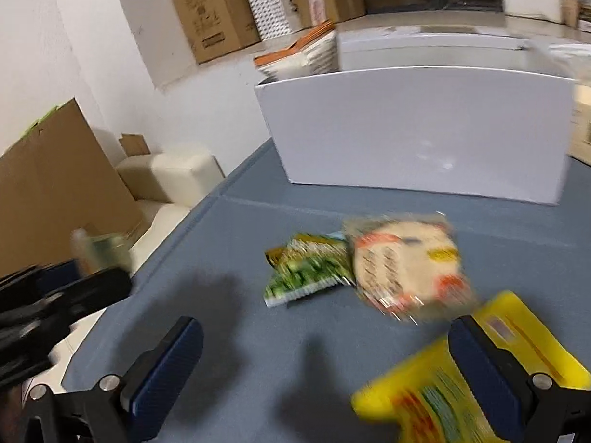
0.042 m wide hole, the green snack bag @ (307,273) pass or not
No.
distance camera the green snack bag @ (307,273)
Around 0.193 m.
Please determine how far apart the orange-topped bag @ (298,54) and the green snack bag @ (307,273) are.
Around 0.192 m.
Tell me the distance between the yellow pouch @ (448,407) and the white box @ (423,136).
Around 0.199 m.
